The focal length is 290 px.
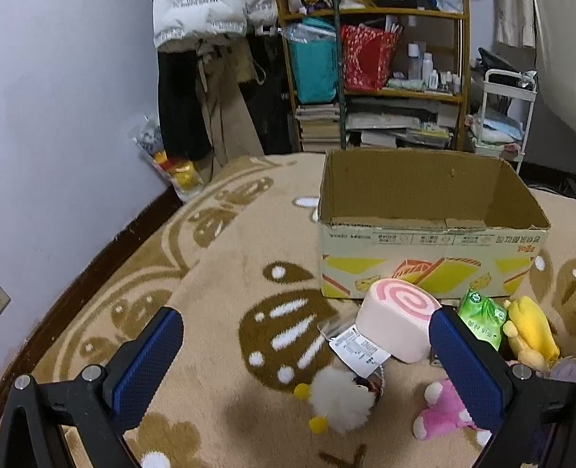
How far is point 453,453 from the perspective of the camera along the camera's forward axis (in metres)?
0.171

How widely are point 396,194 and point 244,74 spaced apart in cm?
93.2

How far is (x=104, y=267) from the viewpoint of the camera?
105.2 centimetres

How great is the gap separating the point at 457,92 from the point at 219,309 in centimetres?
108.3

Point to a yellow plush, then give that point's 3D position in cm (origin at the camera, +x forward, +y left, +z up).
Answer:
(530, 333), at (17.5, -20.7, -8.9)

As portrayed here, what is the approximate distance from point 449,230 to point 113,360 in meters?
0.246

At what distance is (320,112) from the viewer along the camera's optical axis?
1.050 meters

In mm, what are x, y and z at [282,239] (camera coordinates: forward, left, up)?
(403, 8, -7)

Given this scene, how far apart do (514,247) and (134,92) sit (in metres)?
1.310

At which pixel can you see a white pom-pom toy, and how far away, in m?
(341, 403), 0.202 m

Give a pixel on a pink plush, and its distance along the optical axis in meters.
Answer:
(445, 411), 0.177 meters

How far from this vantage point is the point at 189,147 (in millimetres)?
1072

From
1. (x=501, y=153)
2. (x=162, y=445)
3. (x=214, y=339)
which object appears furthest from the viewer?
(x=501, y=153)

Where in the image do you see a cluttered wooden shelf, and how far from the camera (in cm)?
(376, 57), 87.1 cm

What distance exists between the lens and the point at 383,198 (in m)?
0.378

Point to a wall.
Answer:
[27, 129]

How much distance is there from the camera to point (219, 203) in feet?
1.735

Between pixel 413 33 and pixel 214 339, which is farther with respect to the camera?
pixel 413 33

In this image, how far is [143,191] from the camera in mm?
1187

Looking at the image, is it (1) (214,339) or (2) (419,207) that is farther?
(2) (419,207)

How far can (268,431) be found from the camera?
0.221 meters

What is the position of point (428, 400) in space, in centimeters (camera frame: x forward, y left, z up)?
(19.1, -11.3, -13.8)

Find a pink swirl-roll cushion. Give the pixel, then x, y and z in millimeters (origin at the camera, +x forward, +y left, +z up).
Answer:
(396, 325), at (236, -95, -82)
